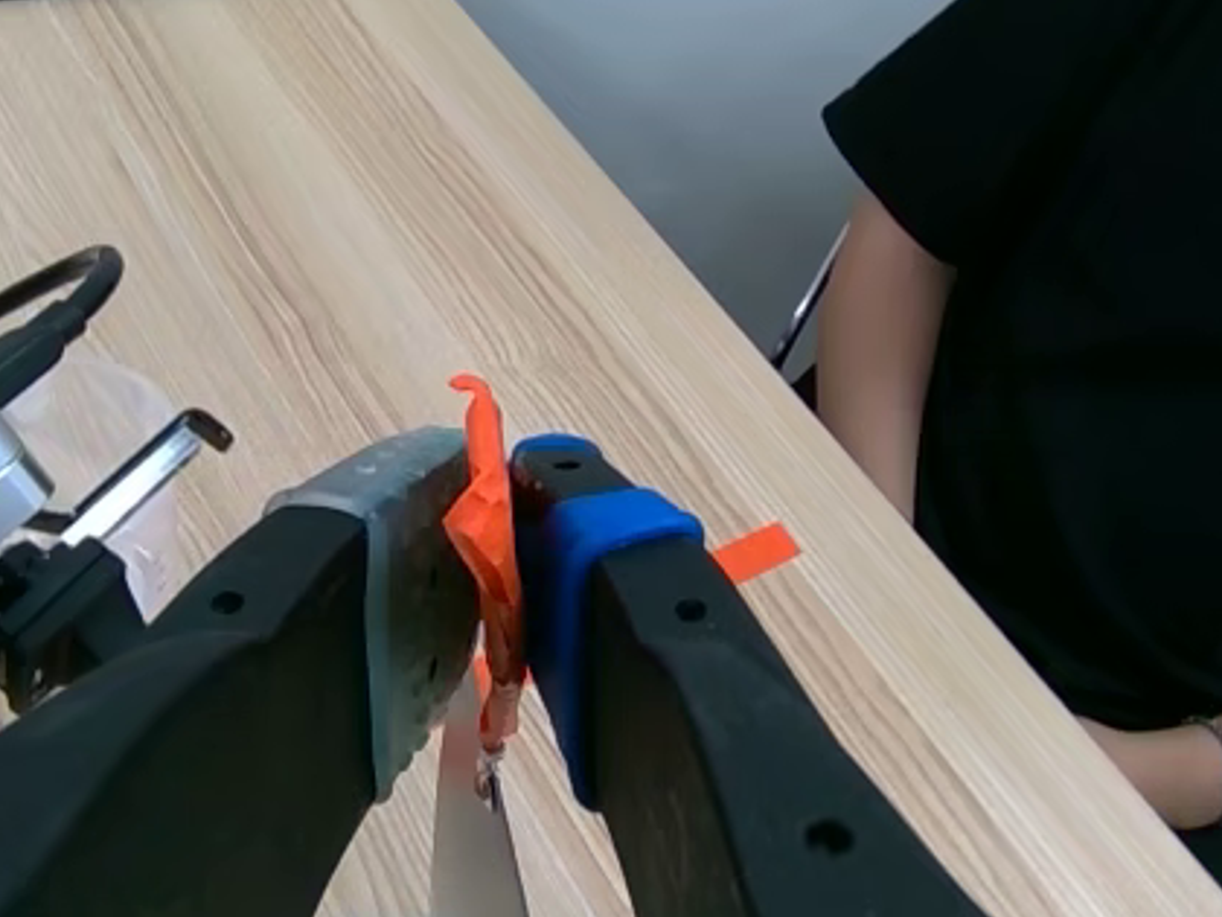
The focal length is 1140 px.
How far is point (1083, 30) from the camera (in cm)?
64.8
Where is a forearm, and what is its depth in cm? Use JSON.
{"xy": [885, 304], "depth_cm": 75.4}
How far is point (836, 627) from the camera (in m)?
0.521
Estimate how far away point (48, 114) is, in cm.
60.6
